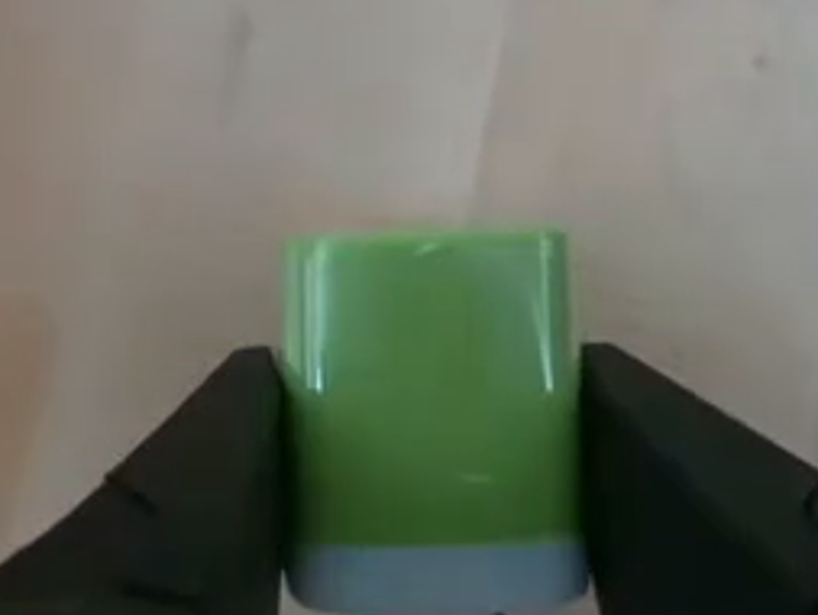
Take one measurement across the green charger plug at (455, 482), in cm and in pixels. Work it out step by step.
Real size ≈ 2.4 cm
Edges: (293, 488), (577, 479)
Size in the image = √((577 - 293)² + (488 - 479)²) = 284 px
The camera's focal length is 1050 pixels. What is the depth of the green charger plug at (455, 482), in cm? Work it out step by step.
Distance = focal length · real size / size in the image = 1050 · 2.4 / 284 = 8.9 cm
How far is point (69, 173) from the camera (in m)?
0.117
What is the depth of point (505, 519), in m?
0.087
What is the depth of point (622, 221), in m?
0.120
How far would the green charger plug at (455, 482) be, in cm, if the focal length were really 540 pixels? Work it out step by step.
Distance = focal length · real size / size in the image = 540 · 2.4 / 284 = 4.6 cm
